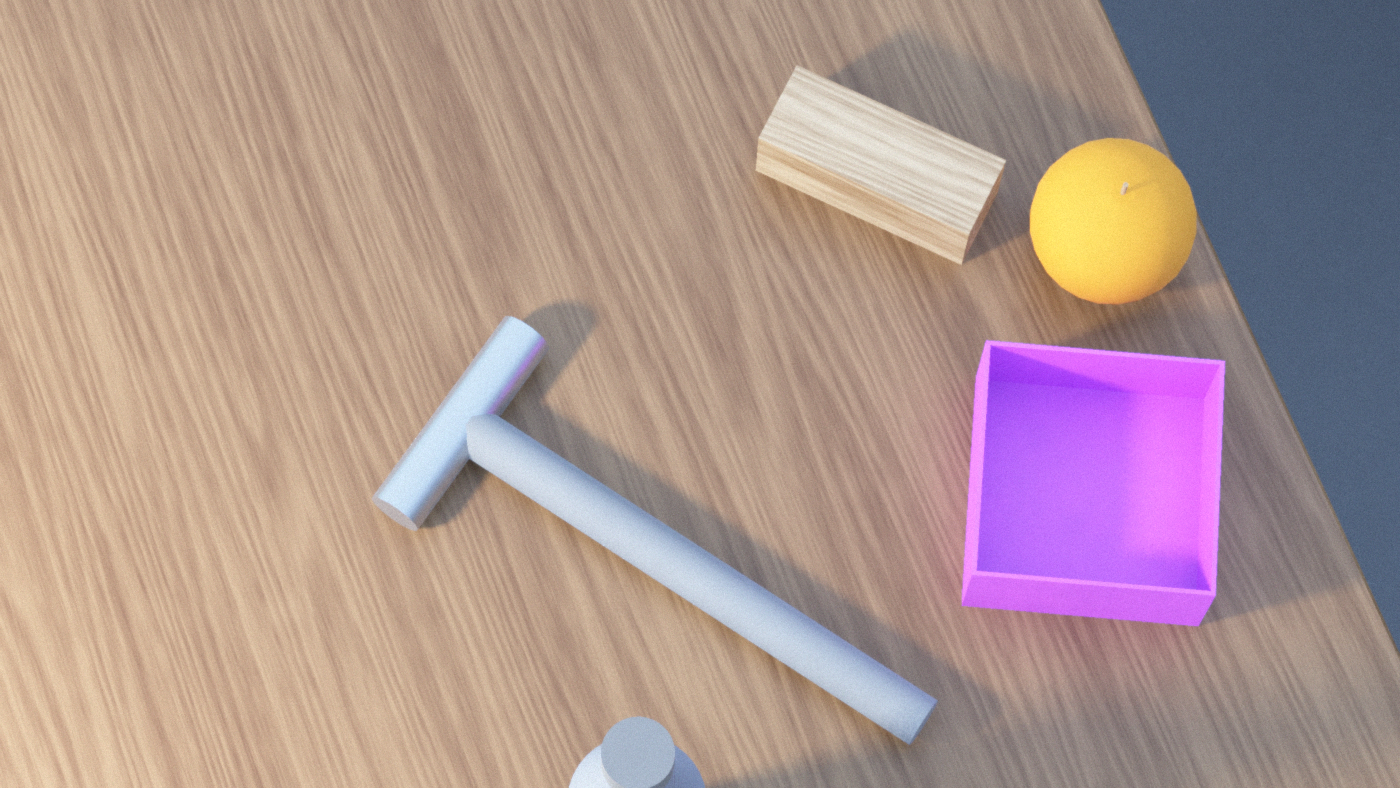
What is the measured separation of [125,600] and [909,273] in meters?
0.411

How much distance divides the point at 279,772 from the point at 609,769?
0.929 feet

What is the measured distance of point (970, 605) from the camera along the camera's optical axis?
1.738m

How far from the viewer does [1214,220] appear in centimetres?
268.2

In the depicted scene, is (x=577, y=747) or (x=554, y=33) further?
(x=554, y=33)

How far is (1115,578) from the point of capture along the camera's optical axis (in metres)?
1.742

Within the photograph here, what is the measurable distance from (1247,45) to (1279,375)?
0.855 feet

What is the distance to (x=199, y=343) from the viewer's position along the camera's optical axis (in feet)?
5.823

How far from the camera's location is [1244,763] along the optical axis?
5.635 ft

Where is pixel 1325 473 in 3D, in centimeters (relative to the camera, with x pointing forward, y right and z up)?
(262.1, 44.8, -5.7)

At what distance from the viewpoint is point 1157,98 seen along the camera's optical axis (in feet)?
8.900

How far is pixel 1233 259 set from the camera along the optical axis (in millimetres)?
2673

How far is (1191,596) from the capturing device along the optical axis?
1693 mm

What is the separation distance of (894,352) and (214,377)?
33.0 cm

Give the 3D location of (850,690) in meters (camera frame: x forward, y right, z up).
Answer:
(1.702, 0.070, -0.138)
